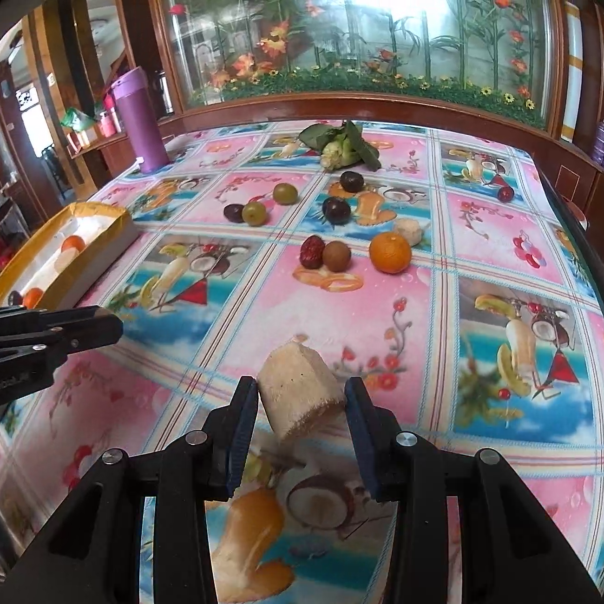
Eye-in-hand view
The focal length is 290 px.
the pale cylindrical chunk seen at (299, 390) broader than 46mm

no

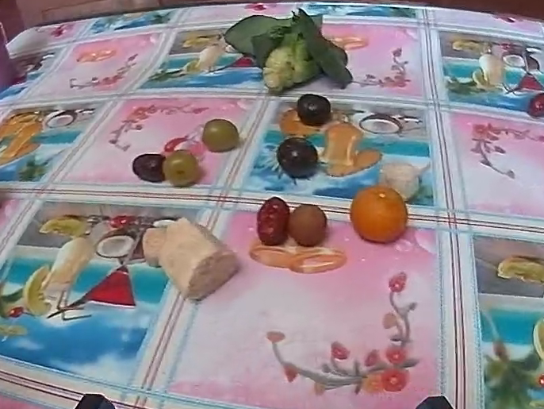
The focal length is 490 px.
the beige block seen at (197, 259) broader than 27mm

yes

